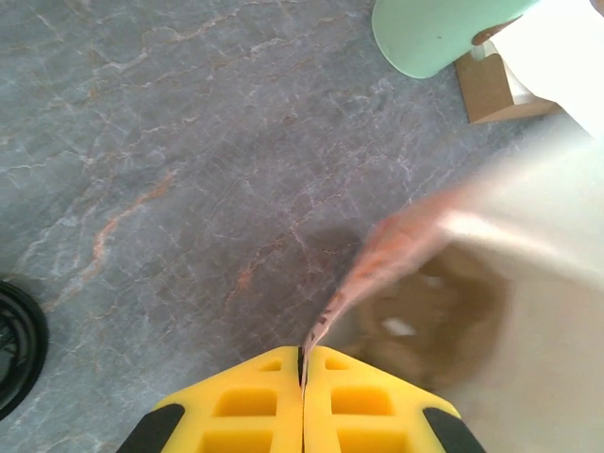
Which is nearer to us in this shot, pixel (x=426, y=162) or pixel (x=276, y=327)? Pixel (x=276, y=327)
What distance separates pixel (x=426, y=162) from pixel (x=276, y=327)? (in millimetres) 241 mm
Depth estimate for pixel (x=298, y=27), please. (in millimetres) 365 mm
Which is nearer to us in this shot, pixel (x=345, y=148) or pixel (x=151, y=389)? Pixel (x=151, y=389)
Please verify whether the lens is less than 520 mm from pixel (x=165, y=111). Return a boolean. True
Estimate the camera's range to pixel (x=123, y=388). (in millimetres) 271 mm
